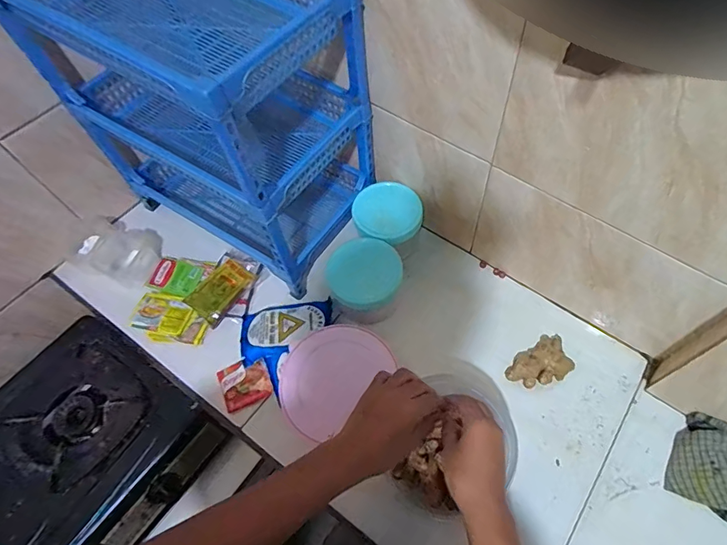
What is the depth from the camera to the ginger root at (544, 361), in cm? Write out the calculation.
Edges: (507, 379), (561, 339)
True span across the view ≈ 11.6 cm
Span in the image = √((561 - 507)² + (379 - 339)²) = 67 px
Focal length ≈ 450 px
Depth = focal length · true span / span in the image = 450 · 11.6 / 67 = 77.9 cm
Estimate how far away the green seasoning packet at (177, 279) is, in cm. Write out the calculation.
Edges: (156, 267), (196, 287)
True span across the view ≈ 8.4 cm
Span in the image = √((196 - 156)² + (287 - 267)²) = 45 px
Depth = focal length · true span / span in the image = 450 · 8.4 / 45 = 84.0 cm
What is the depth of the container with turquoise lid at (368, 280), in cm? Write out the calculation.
Edges: (363, 237), (363, 324)
True span across the view ≈ 15.6 cm
Span in the image = 324 - 237 = 87 px
Depth = focal length · true span / span in the image = 450 · 15.6 / 87 = 80.7 cm
